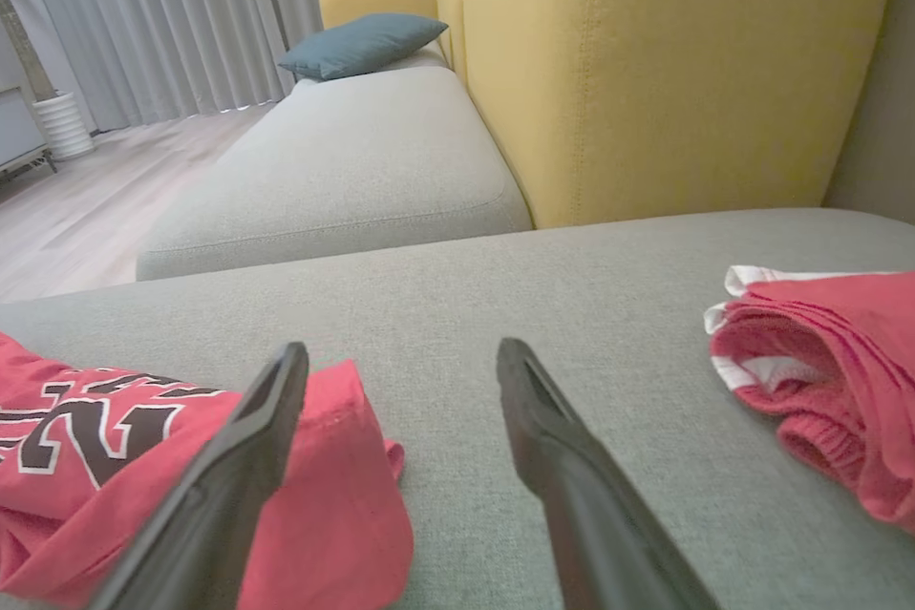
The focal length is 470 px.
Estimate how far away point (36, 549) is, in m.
0.192
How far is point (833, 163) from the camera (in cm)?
48.3
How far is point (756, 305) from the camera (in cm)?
20.6
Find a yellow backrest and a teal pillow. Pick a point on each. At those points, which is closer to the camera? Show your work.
Yellow backrest: at (659, 56), depth ≈ 42.6 cm
Teal pillow: at (345, 52), depth ≈ 148.8 cm
Comparison: 42.6 < 148.8
Answer: yellow backrest
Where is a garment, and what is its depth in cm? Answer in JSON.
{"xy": [31, 450], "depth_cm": 20.1}
